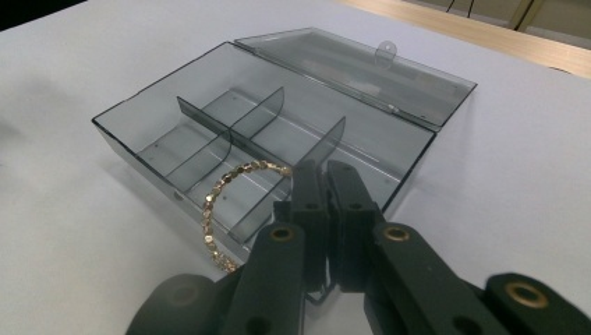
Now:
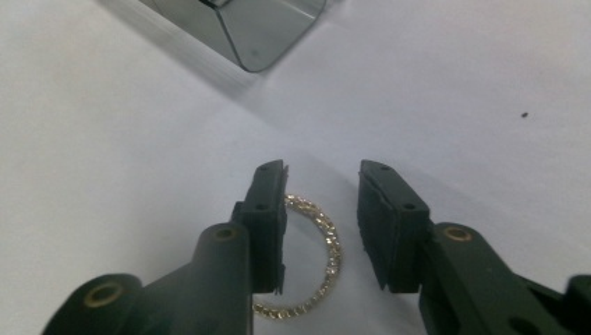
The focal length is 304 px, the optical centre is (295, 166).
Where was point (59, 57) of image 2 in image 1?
[109, 273]
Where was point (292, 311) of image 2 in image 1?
out of view
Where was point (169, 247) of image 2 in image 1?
out of view
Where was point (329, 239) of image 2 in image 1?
out of view
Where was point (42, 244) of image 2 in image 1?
out of view
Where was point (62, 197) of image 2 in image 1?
out of view
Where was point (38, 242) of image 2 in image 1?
out of view
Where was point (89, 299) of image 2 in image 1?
on the gripper
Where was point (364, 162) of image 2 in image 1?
on the gripper
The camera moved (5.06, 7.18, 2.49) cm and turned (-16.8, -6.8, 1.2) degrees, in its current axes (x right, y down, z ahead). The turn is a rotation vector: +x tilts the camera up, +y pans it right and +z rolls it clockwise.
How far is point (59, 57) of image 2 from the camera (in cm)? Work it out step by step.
In image 1: (109, 273)
Lens distortion: small
Without the rotation = (109, 273) rotated by (16.8, 6.8, -1.2) degrees = (165, 179)
Shift in y = 179 - 57 = 122 px
Pixels from centre = 179 - 166 = 13 px
Depth = (focal length × move down - pixels from centre × move ahead) / shift = (304 × 7.18 - 13 × 2.49) / 122 = (2182.72 - 32.37) / 122 = 2150.35 / 122 = 17.6 cm
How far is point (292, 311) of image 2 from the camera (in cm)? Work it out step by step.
In image 1: out of view, so can't triangulate
Depth by eye ≈ 10.6 cm
